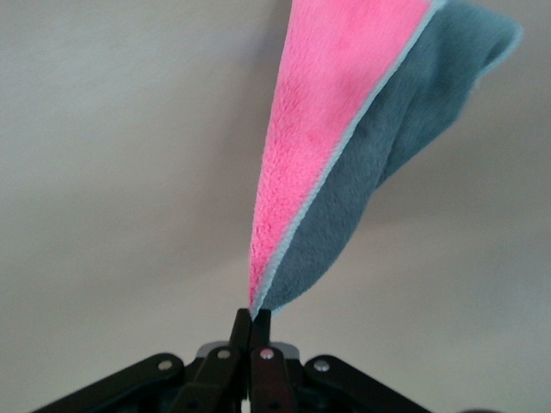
Query: Is the gap between the camera and the surface at (519, 375) smaller than 90 centimetres? Return a boolean.
Result: true
Query: Is the gap between the camera and the towel seen at (344, 163) smaller than 43 centimetres? Return a boolean.
Result: true
Query: Is the gap between the camera and the surface at (318, 311) smaller than 15 centimetres? Return a boolean.
Result: false
Query: Is the gap between the camera and the surface at (31, 138) smaller than 44 centimetres? Return a boolean.
Result: true
